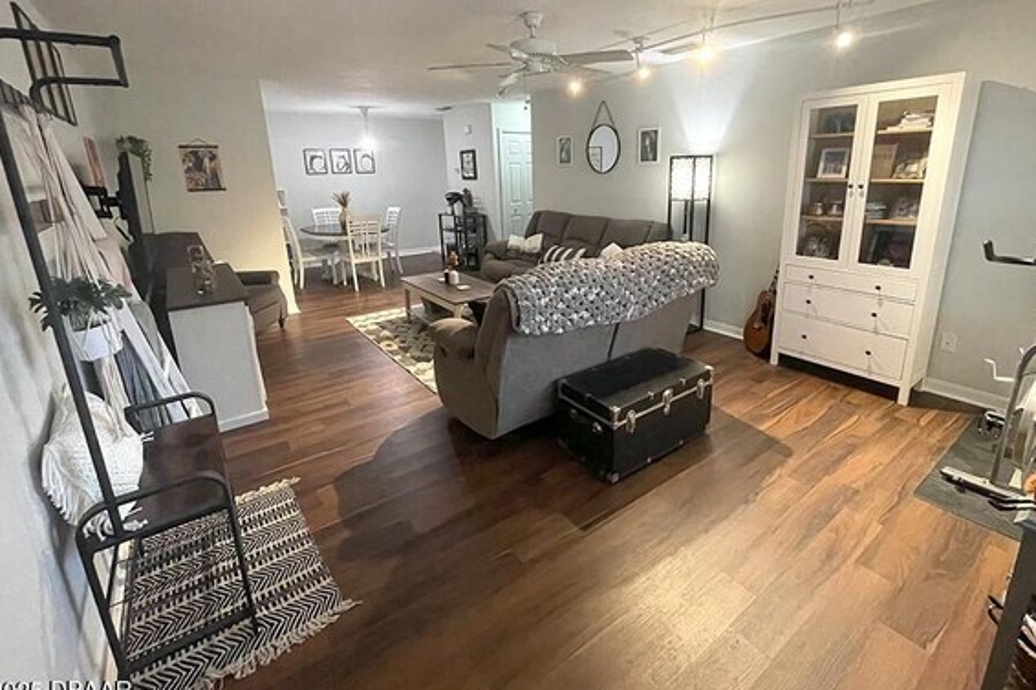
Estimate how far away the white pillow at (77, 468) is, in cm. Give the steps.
Opposite edges: (68, 388), (68, 524)
True size ≈ 37.8 cm
Size in pixels = 524 − 388 = 136 px
Focal length ≈ 470 px
Distance from the camera = focal length × true size / size in pixels = 470 × 37.8 / 136 = 130.6 cm
